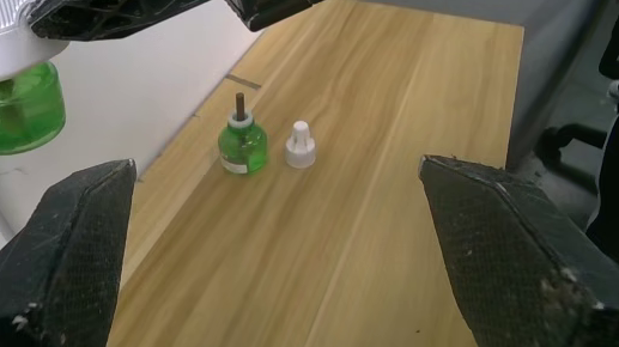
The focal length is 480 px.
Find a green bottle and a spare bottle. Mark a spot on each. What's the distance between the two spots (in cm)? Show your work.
Green bottle: at (6, 113), depth ~ 18.2 cm
Spare bottle: at (242, 140), depth ~ 40.1 cm
Gap in the image plane ~ 9.1 cm
Depth gap = 40.1 - 18.2 = 21.9 cm
Distance = sqrt(gap in the image plane**2 + depth gap**2) = sqrt(9.1**2 + 21.9**2) = 23.7 cm
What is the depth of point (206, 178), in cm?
41.5
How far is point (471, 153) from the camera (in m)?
0.407
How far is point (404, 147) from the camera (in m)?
0.422
